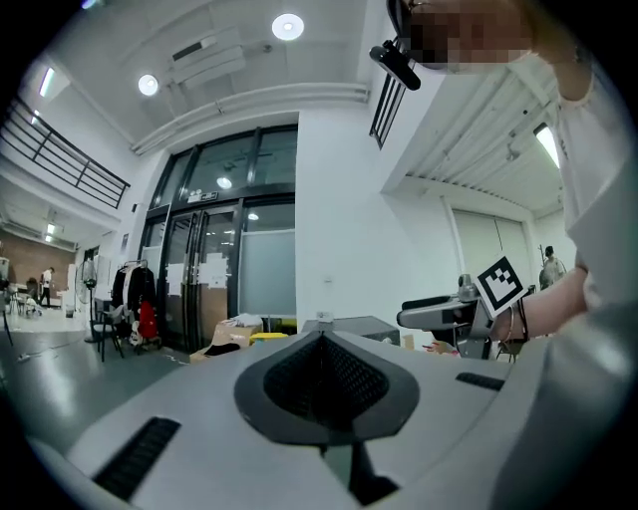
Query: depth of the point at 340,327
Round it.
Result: 99 cm.
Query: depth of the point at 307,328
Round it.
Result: 102 cm.
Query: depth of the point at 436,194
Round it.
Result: 194 cm.
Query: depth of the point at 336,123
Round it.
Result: 231 cm.
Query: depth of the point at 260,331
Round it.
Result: 174 cm.
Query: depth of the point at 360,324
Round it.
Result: 102 cm.
